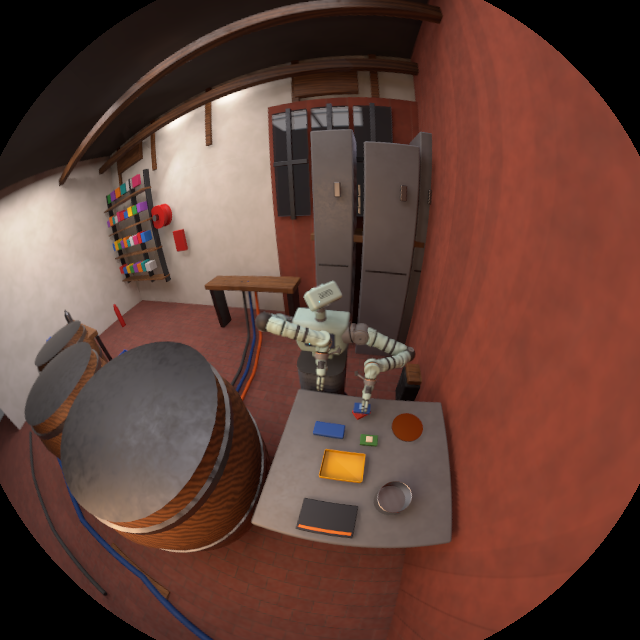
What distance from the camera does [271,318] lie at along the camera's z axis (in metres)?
0.96

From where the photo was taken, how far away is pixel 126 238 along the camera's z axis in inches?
118.04

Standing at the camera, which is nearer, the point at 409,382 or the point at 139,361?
the point at 139,361

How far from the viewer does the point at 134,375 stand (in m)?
0.95

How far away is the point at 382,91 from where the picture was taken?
1.50 meters

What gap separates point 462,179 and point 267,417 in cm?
256.7

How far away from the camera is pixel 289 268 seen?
305.9cm

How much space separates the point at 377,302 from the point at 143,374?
2.18 m

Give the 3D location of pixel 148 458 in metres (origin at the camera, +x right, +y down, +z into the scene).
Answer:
(-0.722, 0.583, 0.573)

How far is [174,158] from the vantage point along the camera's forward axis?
2.35 m

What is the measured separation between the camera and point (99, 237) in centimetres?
280.4

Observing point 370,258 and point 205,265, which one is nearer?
point 370,258

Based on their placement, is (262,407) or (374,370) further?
(262,407)

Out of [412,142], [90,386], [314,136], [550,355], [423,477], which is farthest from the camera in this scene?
[412,142]

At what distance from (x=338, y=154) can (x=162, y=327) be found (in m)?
3.99

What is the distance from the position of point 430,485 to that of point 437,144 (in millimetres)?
2391

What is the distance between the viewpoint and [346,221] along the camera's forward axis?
1.95 metres

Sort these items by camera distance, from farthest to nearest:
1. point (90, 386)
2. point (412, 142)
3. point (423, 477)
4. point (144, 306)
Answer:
point (144, 306) > point (412, 142) > point (90, 386) > point (423, 477)

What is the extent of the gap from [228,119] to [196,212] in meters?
1.62

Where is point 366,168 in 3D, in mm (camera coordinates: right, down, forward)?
(406, -1323, 1541)

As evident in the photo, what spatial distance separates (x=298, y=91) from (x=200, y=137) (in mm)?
1671

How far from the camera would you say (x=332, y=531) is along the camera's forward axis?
1.906 ft

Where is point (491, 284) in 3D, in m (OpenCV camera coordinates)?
(0.795, -0.165, 0.776)
